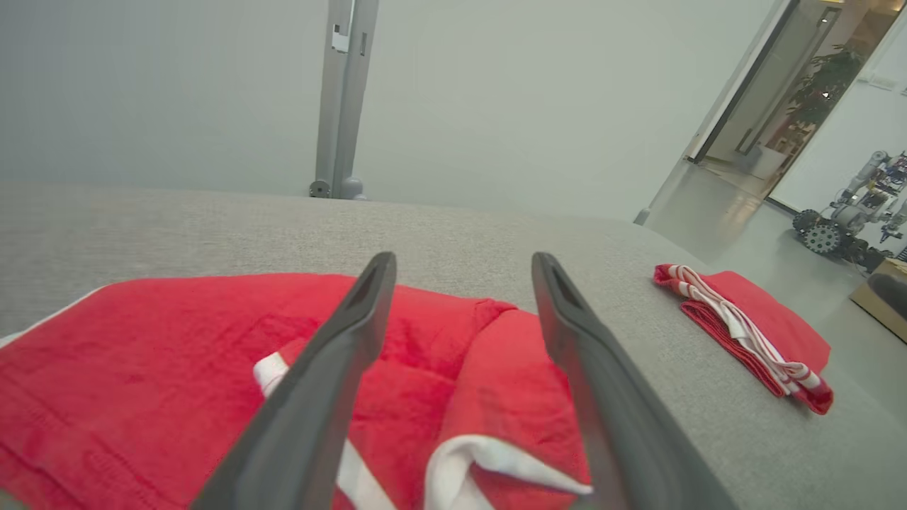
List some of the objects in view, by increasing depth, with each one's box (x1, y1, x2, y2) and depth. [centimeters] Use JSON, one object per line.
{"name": "red cloth", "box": [0, 274, 589, 509], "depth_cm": 14.9}
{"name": "red cloth", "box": [653, 264, 833, 414], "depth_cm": 33.7}

